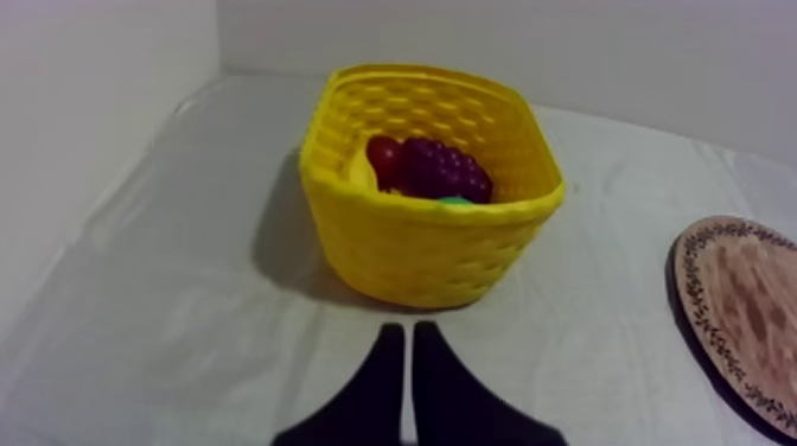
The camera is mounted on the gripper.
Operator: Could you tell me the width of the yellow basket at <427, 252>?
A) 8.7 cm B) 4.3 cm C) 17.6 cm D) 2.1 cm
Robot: C
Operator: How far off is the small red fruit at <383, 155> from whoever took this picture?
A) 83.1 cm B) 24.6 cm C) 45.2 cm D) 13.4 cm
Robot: C
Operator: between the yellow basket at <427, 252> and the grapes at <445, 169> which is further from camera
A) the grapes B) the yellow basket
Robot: A
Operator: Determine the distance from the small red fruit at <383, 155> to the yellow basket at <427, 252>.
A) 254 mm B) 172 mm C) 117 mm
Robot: B
